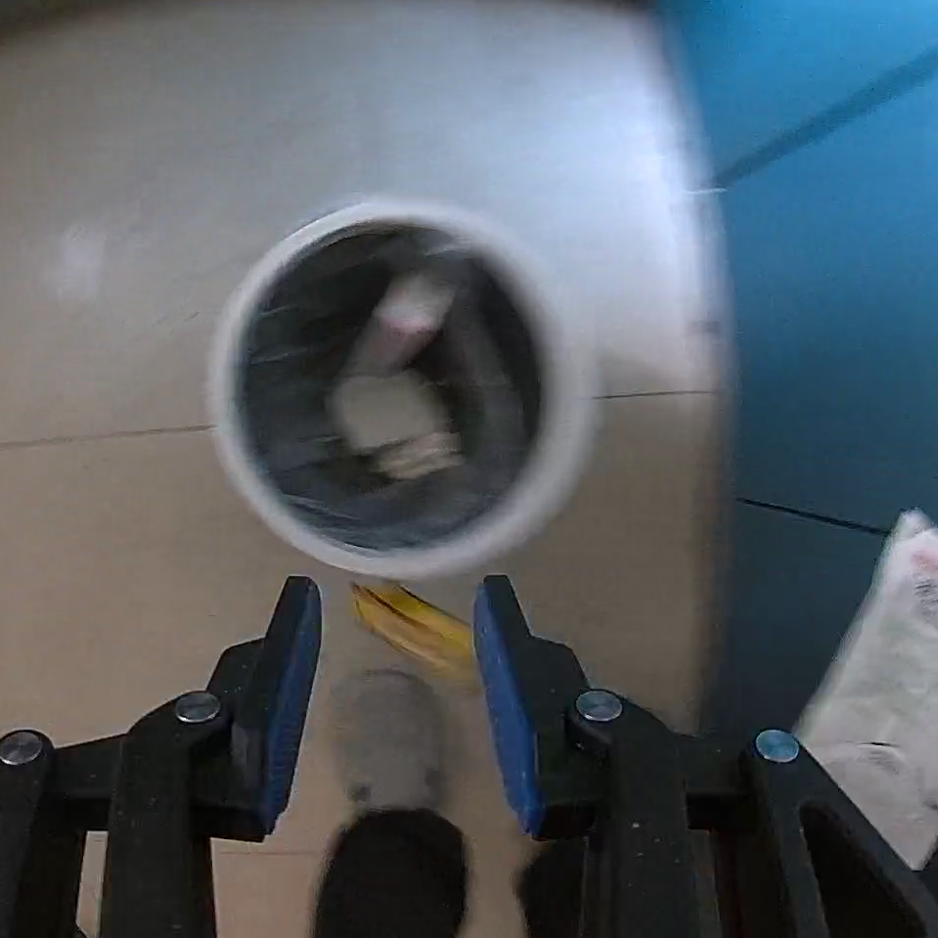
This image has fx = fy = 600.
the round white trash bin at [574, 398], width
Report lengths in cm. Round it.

24

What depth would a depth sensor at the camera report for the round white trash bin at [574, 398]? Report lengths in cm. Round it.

39

